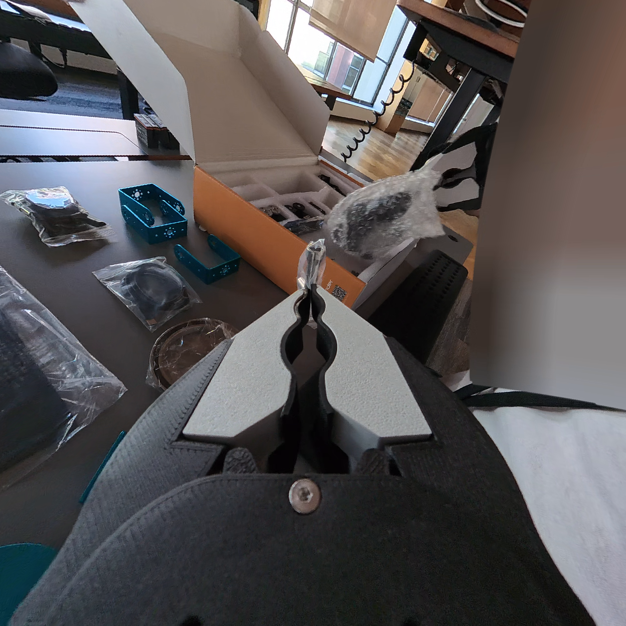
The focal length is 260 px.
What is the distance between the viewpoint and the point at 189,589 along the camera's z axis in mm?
40

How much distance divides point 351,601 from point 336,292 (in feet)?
0.96

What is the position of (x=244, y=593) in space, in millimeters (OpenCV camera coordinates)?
(-10, 42, 40)

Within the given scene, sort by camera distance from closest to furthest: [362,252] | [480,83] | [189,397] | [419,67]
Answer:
[189,397]
[362,252]
[480,83]
[419,67]

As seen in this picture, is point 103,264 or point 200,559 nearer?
point 200,559

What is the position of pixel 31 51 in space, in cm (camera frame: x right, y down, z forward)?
(-127.6, -118.7, 119.0)

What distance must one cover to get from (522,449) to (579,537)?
2.83 inches

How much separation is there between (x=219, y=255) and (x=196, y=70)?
0.36m

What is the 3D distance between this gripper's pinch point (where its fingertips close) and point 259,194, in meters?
0.32

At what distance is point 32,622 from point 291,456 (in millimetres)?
211

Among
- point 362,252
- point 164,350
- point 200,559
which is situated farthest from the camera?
point 362,252

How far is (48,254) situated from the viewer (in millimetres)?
284

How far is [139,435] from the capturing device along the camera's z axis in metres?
0.07

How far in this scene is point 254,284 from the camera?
1.204ft

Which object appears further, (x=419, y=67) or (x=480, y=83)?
(x=419, y=67)

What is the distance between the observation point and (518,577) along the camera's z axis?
4.1cm

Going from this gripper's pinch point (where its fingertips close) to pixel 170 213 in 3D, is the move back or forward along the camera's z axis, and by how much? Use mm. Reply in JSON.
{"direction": "forward", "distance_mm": 233}

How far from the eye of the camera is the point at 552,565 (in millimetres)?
45

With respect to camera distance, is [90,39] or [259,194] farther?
[90,39]

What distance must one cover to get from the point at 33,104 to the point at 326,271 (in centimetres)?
280.5

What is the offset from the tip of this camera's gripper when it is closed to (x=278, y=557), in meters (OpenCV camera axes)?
(-0.005, 0.054, -0.110)

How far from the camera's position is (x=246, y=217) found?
347 mm

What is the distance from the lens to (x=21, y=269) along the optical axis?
0.861 ft

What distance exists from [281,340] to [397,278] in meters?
0.47

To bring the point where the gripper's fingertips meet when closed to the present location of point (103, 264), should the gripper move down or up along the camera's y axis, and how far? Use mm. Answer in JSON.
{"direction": "up", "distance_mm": 41}

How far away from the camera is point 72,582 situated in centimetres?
4.2

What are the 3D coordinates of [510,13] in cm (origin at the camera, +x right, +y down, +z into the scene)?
(274.6, -416.6, 365.3)
